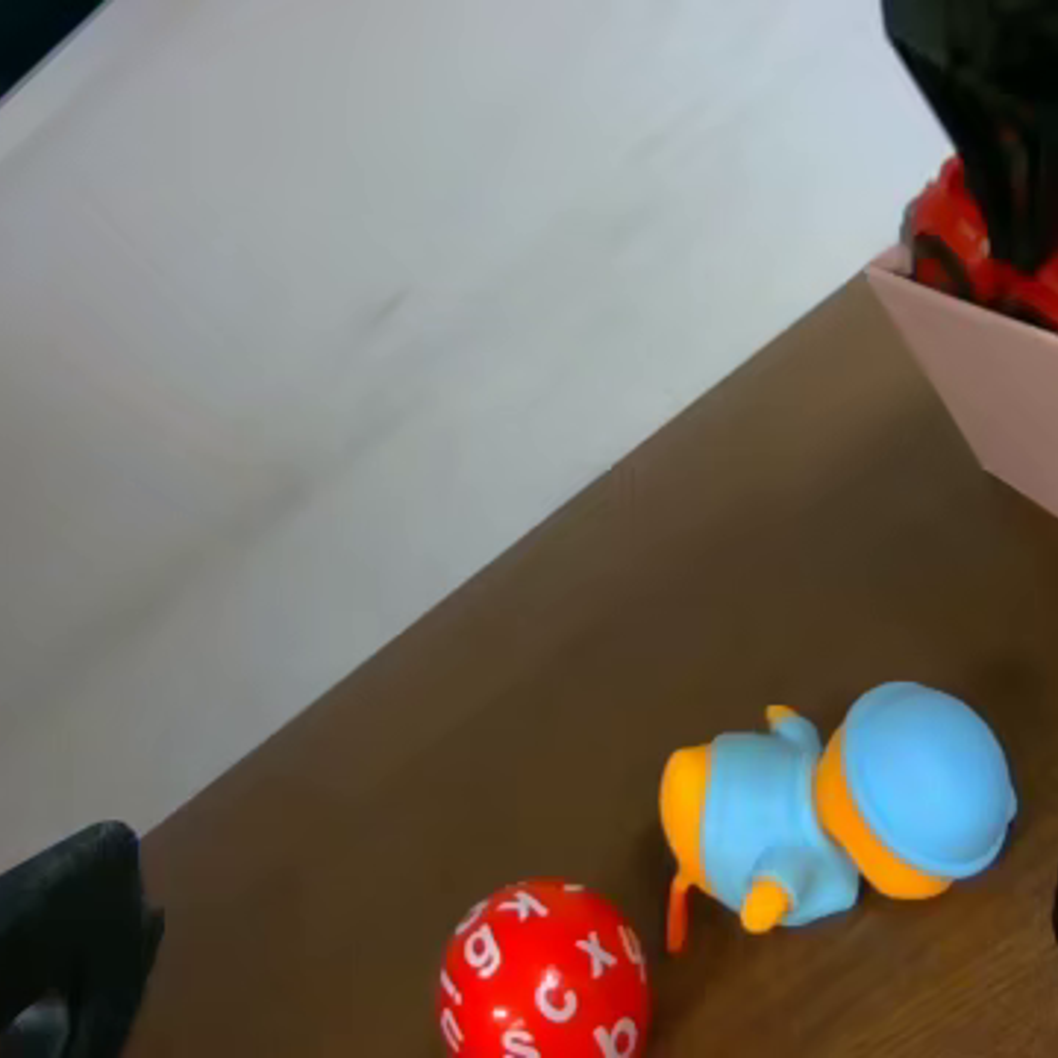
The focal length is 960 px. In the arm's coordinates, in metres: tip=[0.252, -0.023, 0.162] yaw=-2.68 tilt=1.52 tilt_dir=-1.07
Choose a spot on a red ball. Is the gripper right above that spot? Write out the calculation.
Red ball: pixel (542, 965)
Spot straight below the gripper: below the image
Offset right in the image ≈ -0.112 m
Offset up in the image ≈ 0.104 m
Image right, in the arm's axes = (cos(yaw), sin(yaw)) = (cos(-2.68), sin(-2.68)) = (-0.895, -0.445)
Image up, in the arm's axes = (-sin(yaw), cos(yaw)) = (0.445, -0.895)
Move = offset right × image right + offset up × image up = -0.112 × (-0.895, -0.445) + 0.104 × (0.445, -0.895) = (0.147, -0.043) m
Goal = tip + move = (0.252, -0.023) + (0.147, -0.043) = (0.399, -0.066) m
Length of the move = √(0.147² + (-0.043)²) = 0.153 m
Lined up (within 0.02 m)? 0.153 ≥ 0.02, so no
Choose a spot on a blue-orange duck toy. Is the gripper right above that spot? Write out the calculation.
Blue-orange duck toy: pixel (797, 818)
Spot straight below the gripper: below the image
Offset right in the image ≈ -0.037 m
Offset up in the image ≈ 0.132 m
Image right, in the arm's axes = (cos(yaw), sin(yaw)) = (cos(-2.68), sin(-2.68)) = (-0.895, -0.445)
Image up, in the arm's axes = (-sin(yaw), cos(yaw)) = (0.445, -0.895)
Move = offset right × image right + offset up × image up = -0.037 × (-0.895, -0.445) + 0.132 × (0.445, -0.895) = (0.092, -0.102) m
Goal = tip + move = (0.252, -0.023) + (0.092, -0.102) = (0.344, -0.125) m
Length of the move = √(0.092² + (-0.102)²) = 0.137 m
Lined up (within 0.02 m)? 0.137 ≥ 0.02, so no
